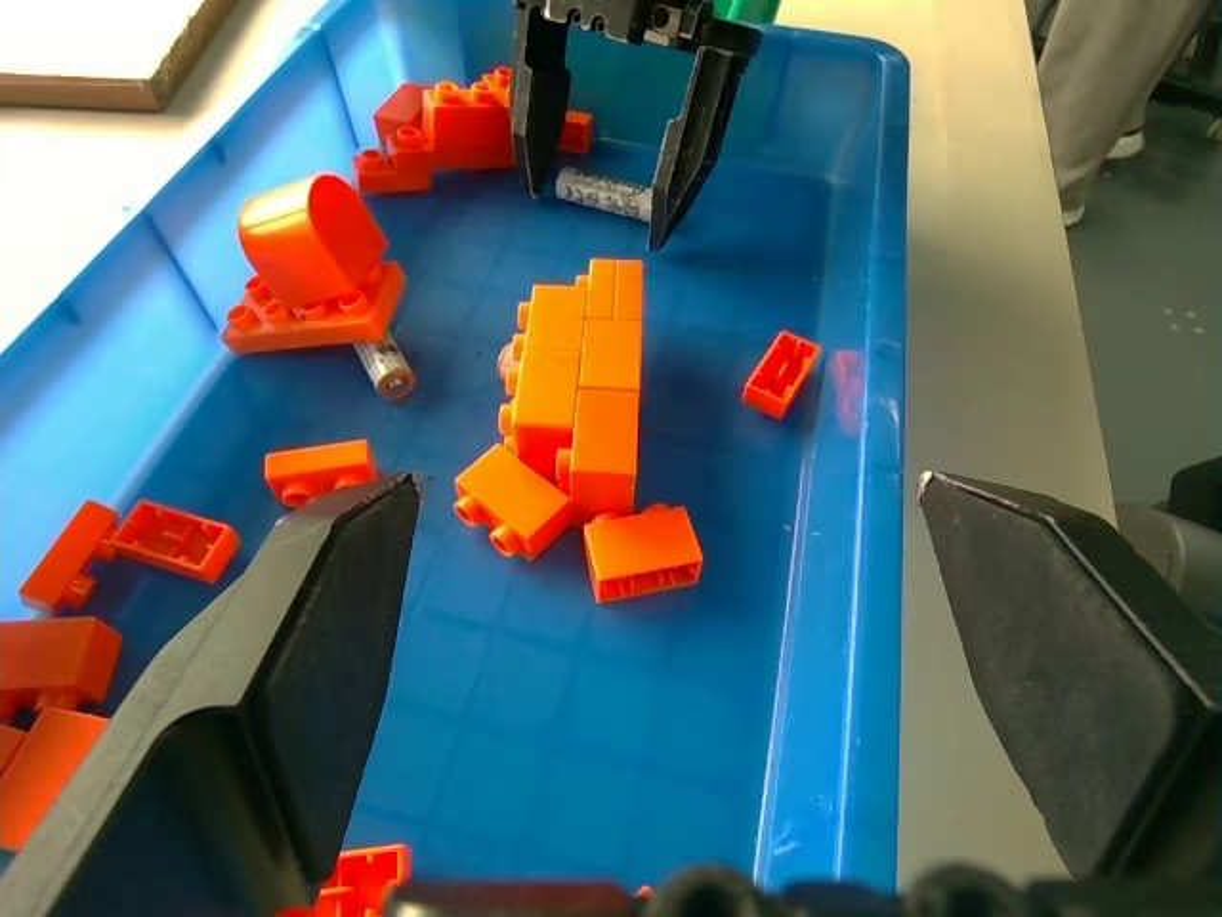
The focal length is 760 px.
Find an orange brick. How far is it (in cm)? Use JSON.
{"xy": [506, 497], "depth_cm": 21.4}
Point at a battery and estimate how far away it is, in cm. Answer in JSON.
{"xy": [384, 362], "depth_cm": 24.6}
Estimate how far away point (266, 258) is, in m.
0.236
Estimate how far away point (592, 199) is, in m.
0.304
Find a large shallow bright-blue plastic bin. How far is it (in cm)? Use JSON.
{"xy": [715, 721], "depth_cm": 19.5}
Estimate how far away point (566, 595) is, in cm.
21.4
